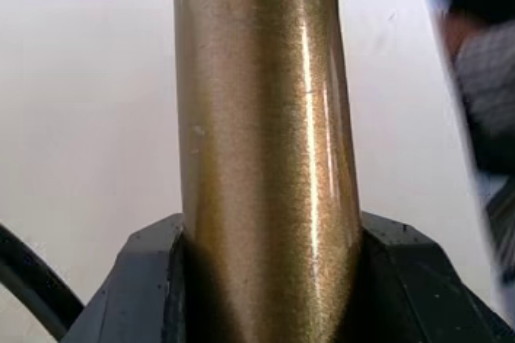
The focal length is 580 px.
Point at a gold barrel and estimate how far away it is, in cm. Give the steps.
Pixel: (273, 226)
Opposite edges: (184, 203), (356, 197)
Apparent span = √((356 - 184)² + (203 - 197)²) = 172 px
Actual span ≈ 2.4 cm
Distance = focal length · actual span / apparent span = 580 · 2.4 / 172 = 8.1 cm
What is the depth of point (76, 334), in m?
0.065
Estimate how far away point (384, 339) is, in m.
0.070
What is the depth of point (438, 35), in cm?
33.2
